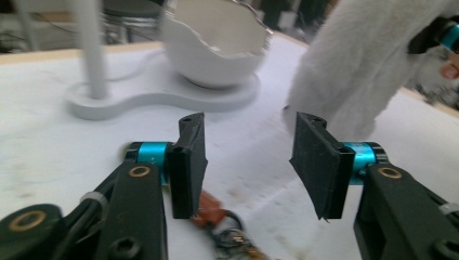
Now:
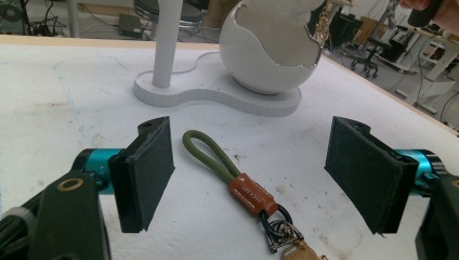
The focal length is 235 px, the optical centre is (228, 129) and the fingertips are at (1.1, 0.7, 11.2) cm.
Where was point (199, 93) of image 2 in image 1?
[144, 98]
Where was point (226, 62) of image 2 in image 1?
[171, 60]
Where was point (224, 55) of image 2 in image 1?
[168, 53]
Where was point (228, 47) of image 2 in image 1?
[170, 43]
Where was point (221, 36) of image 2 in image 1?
[161, 32]
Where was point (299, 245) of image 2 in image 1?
[250, 253]
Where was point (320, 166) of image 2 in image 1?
[283, 159]
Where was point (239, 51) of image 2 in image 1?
[180, 47]
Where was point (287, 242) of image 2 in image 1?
[236, 252]
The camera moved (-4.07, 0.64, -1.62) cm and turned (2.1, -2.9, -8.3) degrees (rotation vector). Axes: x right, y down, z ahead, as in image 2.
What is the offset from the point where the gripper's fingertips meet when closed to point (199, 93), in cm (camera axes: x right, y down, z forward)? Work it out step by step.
Same point in image 1: (144, 98)
Lens distortion: small
Corrected for the turn = (144, 98) rotated by (-2.1, 2.9, 8.3) degrees = (162, 96)
Shift in x = 162 - 199 = -37 px
Pixels from centre = 162 - 228 = -66 px
Depth = (focal length * move right - pixels from centre * move ahead) / shift = (235 * (-4.07) - (-66) * (-1.62)) / (-37) = (-956.45 - 106.92) / (-37) = -1063.37 / (-37) = 28.7 cm
Right of the camera = (x - centre x) * depth / focal length = (199 - 228) * 28.7 / 235 = -3.5 cm
Down from the camera = (y - centre y) * depth / focal length = (93 - 129) * 28.7 / 235 = -4.4 cm
Offset = (right, down, depth) - fingertips = (-3.5, -4.4, 28.7) - (1.1, 0.7, 11.2) = (-4.6, -5.1, 17.5) cm
Between the fingers? no
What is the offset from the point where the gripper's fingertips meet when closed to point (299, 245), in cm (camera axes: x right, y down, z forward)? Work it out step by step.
Same point in image 1: (250, 253)
Lens distortion: small
Corrected for the turn = (250, 253) rotated by (-2.1, 2.9, 8.3) degrees = (243, 268)
Shift in x = 243 - 299 = -56 px
Pixels from centre = 243 - 228 = 15 px
Depth = (focal length * move right - pixels from centre * move ahead) / shift = (235 * (-4.07) - 15 * (-1.62)) / (-56) = (-956.45 - (-24.3)) / (-56) = -932.15 / (-56) = 16.6 cm
Right of the camera = (x - centre x) * depth / focal length = (299 - 228) * 16.6 / 235 = 5.0 cm
Down from the camera = (y - centre y) * depth / focal length = (245 - 129) * 16.6 / 235 = 8.2 cm
Offset = (right, down, depth) - fingertips = (5.0, 8.2, 16.6) - (1.1, 0.7, 11.2) = (3.9, 7.5, 5.4) cm
Between the fingers? no
